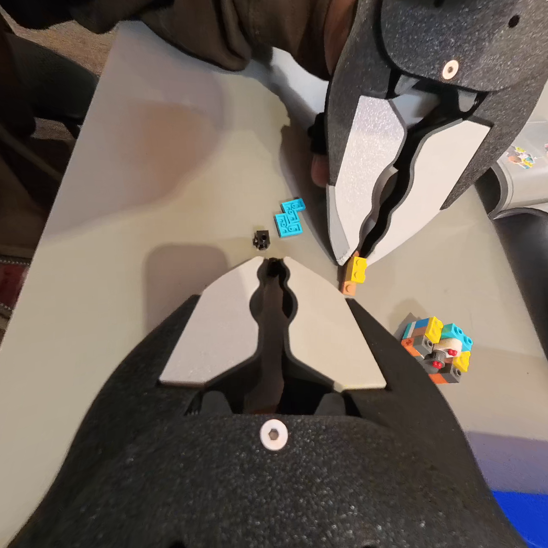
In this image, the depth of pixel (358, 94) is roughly 0.105 metres.
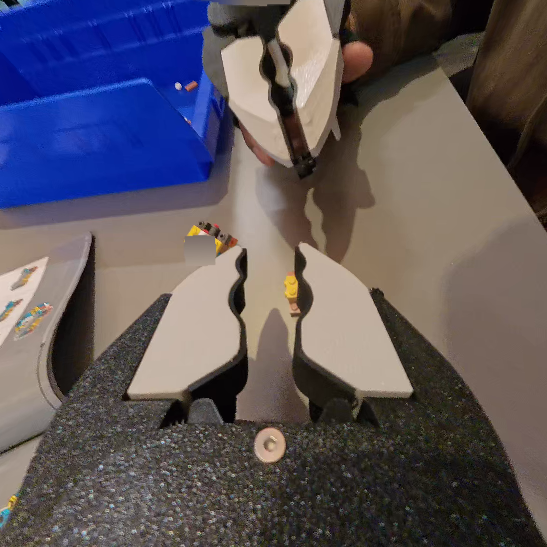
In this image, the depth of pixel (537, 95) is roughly 0.196 metres.
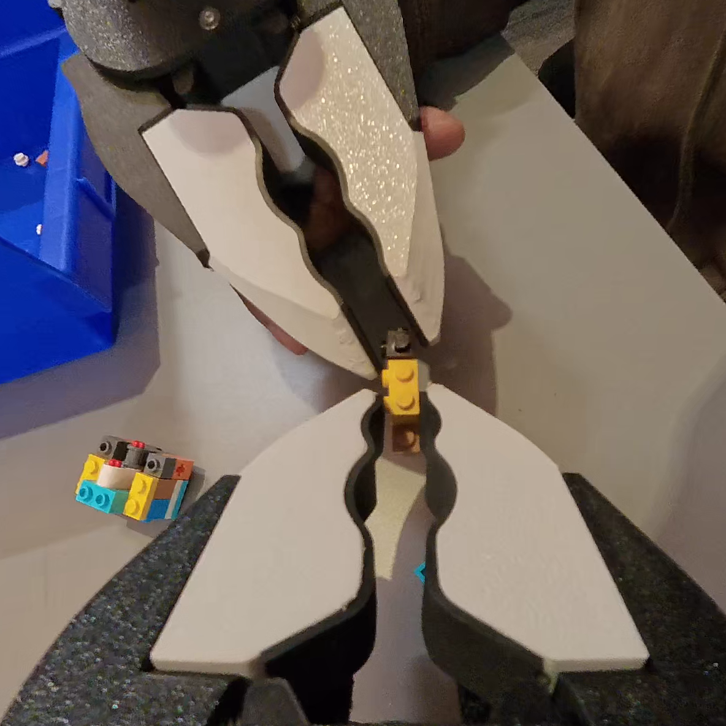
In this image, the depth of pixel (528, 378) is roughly 0.194 metres.
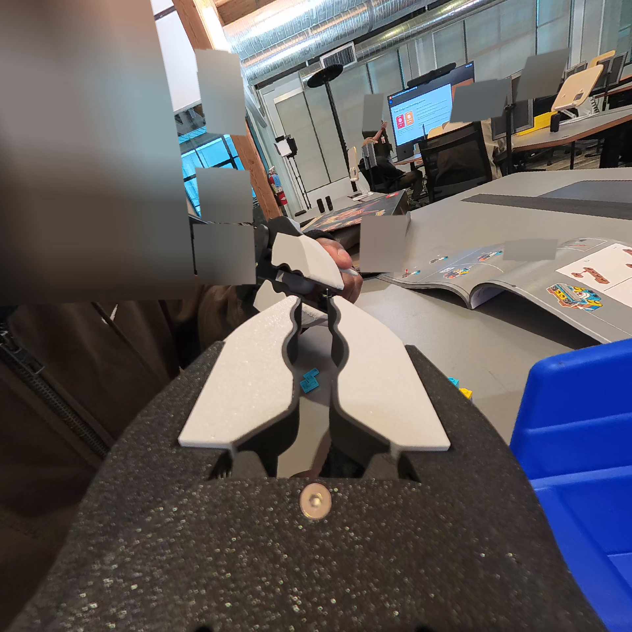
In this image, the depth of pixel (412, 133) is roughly 4.629 metres.
